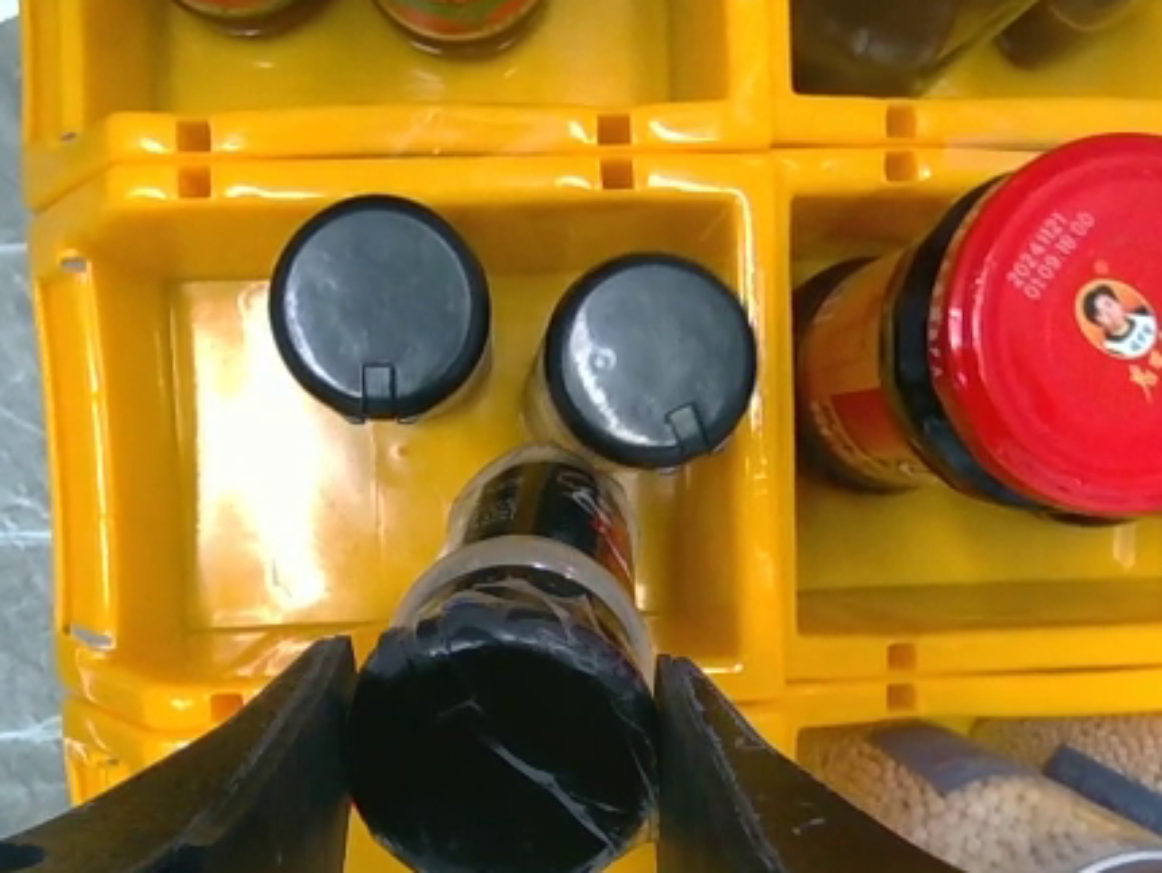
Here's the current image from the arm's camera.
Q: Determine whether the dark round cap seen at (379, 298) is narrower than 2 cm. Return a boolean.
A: false
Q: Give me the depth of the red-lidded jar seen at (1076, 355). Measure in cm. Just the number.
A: 18.1
